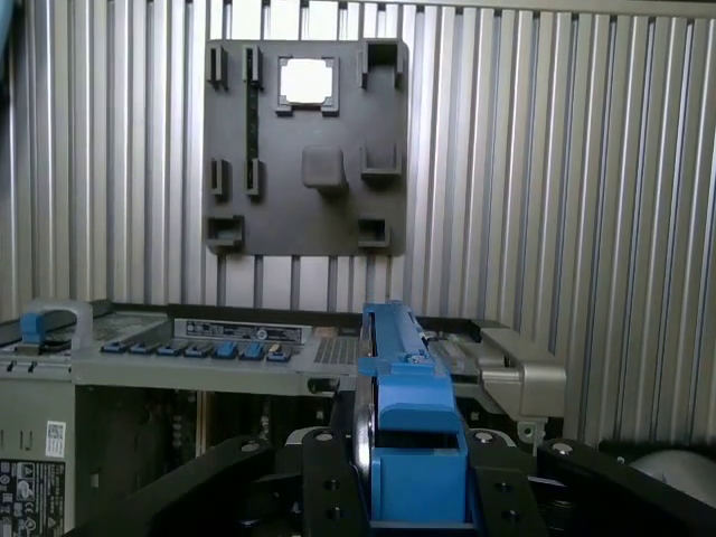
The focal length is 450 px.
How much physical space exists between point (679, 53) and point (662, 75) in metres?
0.028

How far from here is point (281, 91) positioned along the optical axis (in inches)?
17.30

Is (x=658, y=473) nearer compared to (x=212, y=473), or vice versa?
(x=212, y=473)

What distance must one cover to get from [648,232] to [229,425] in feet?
1.608

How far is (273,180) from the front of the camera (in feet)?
1.488

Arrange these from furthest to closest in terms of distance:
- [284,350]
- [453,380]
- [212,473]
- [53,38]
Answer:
[53,38] > [284,350] > [453,380] > [212,473]

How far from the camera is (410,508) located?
0.103 metres

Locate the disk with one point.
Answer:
[405, 370]

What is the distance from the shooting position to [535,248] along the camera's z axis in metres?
0.468

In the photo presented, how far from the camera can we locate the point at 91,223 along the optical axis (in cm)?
45.9

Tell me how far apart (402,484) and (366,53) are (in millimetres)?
420

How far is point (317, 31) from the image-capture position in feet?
1.489

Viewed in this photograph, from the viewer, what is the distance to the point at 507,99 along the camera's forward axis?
1.509 ft

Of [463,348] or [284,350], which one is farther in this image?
[463,348]

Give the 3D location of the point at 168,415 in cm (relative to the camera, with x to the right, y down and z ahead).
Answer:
(-19.6, 14.6, 45.7)

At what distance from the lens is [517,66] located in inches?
18.08

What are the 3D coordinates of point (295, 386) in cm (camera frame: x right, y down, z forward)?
(-4.2, 7.6, 30.3)

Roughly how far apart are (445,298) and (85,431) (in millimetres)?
340
